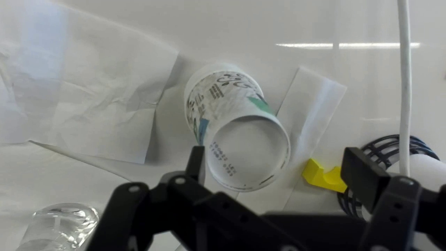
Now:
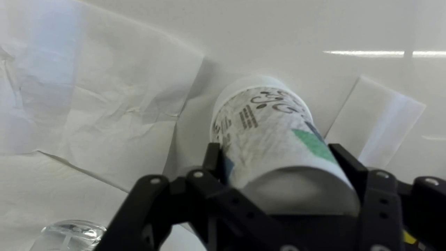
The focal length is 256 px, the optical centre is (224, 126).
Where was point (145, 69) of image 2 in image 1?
[127, 65]
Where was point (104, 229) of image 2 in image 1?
[93, 208]
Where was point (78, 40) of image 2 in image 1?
[65, 41]
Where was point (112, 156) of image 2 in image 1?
[100, 141]
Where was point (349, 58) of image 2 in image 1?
[290, 52]
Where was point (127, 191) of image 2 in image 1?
[113, 172]
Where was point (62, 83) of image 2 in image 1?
[51, 78]
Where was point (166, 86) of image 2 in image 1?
[146, 79]
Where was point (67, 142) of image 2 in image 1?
[57, 131]
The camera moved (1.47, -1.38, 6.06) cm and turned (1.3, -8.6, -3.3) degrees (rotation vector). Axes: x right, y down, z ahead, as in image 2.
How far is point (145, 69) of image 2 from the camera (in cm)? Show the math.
In image 1: (127, 65)
Lens distortion: small
Without the rotation = (127, 65) rotated by (-1.3, 8.6, 3.3) degrees = (173, 69)
Parallax in x = 173 - 145 = 28 px
Pixels from centre = 173 - 224 = -51 px
Depth = (focal length * move right - pixels from centre * move ahead) / parallax = (256 * 1.47 - (-51) * 6.06) / 28 = (376.32 - (-309.06)) / 28 = 685.38 / 28 = 24.5 cm
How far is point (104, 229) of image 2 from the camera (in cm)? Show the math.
In image 1: (93, 208)
Lens distortion: small
Without the rotation = (93, 208) rotated by (-1.3, 8.6, 3.3) degrees = (133, 203)
Parallax in x = 133 - 104 = 29 px
Pixels from centre = 133 - 224 = -91 px
Depth = (focal length * move right - pixels from centre * move ahead) / parallax = (256 * 1.47 - (-91) * 6.06) / 29 = (376.32 - (-551.46)) / 29 = 927.78 / 29 = 32.0 cm
